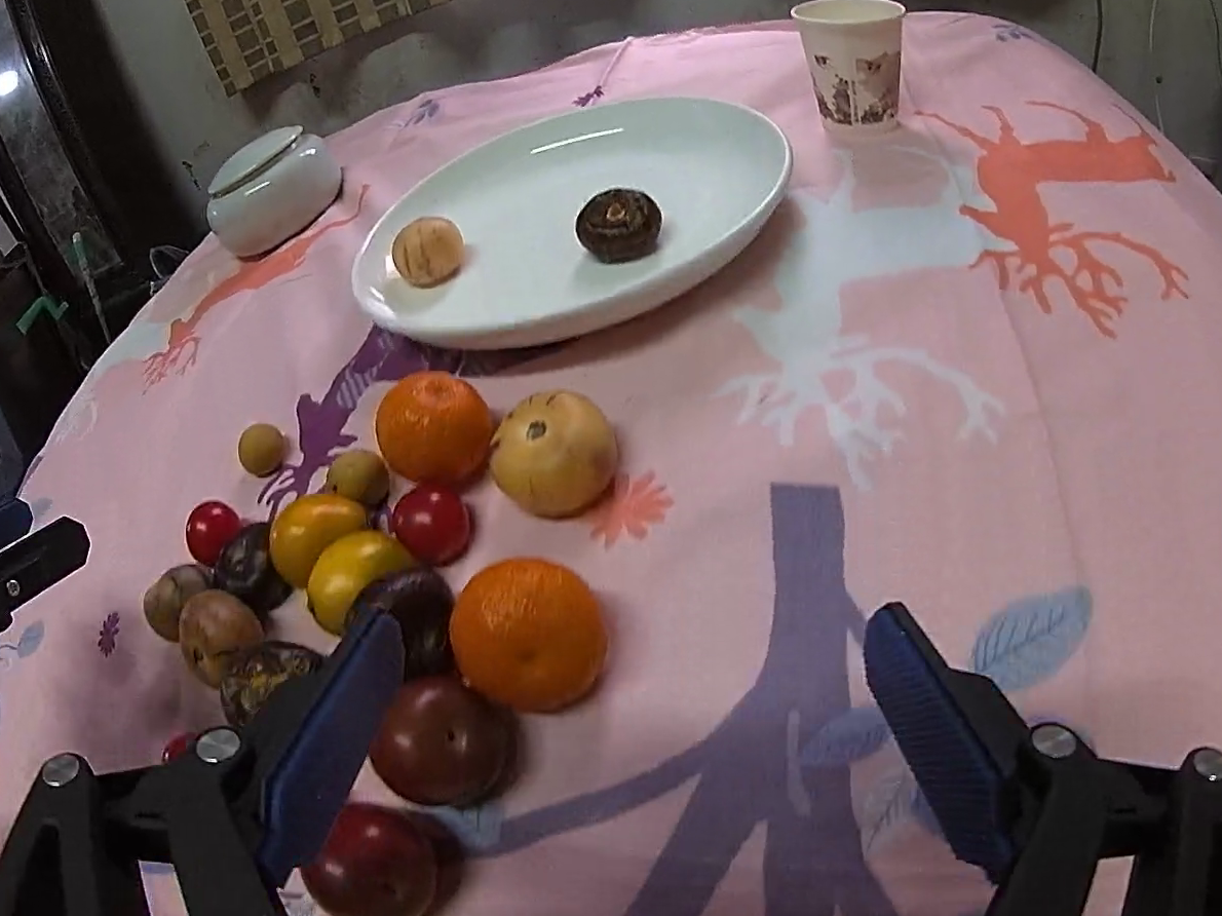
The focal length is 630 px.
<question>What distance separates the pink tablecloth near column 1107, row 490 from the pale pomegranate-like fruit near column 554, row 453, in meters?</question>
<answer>0.19 meters</answer>
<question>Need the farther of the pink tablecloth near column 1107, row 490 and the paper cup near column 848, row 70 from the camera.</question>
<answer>the paper cup</answer>
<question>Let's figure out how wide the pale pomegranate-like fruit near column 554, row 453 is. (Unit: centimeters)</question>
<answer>5 centimeters</answer>
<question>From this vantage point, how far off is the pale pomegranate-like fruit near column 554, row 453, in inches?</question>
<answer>8 inches</answer>
